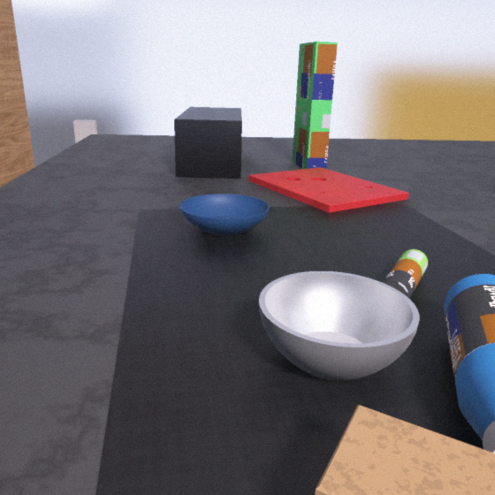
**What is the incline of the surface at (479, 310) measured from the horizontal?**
31 degrees

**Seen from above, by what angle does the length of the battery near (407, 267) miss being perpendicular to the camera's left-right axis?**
29 degrees

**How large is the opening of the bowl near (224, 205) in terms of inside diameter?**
3.4 in

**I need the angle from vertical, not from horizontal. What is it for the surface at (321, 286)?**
16 degrees

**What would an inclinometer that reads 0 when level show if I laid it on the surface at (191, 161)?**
90 degrees

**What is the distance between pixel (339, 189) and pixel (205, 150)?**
8.0 in

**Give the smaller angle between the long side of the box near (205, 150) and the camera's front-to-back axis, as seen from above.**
2 degrees

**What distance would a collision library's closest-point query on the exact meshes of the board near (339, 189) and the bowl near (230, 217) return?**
3.5 in

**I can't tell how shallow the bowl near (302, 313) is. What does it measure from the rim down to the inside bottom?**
1.2 in

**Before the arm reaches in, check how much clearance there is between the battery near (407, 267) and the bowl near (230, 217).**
5.2 in

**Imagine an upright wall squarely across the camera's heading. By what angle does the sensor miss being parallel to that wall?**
21 degrees

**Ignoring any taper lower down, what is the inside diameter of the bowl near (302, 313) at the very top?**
3.1 in

